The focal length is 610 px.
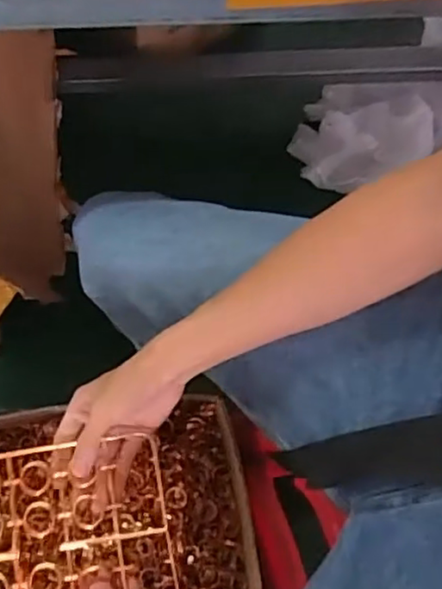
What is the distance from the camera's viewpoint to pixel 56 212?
1.068 meters

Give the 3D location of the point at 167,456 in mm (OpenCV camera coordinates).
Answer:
(-75, 211, 809)

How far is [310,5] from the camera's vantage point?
53.1 centimetres

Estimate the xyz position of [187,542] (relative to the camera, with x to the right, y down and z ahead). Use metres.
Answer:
(-0.048, 0.312, 0.788)

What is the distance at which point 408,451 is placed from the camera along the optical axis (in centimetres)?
43.5

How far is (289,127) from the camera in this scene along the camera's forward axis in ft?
3.968

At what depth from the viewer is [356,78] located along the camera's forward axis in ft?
3.724

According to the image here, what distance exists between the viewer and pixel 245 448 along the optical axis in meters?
0.910

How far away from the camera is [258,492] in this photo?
0.854 m

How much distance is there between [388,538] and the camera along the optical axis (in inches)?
17.42

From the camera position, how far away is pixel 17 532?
20.16 inches

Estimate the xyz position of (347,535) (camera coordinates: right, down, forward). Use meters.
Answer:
(0.085, 0.170, 0.464)
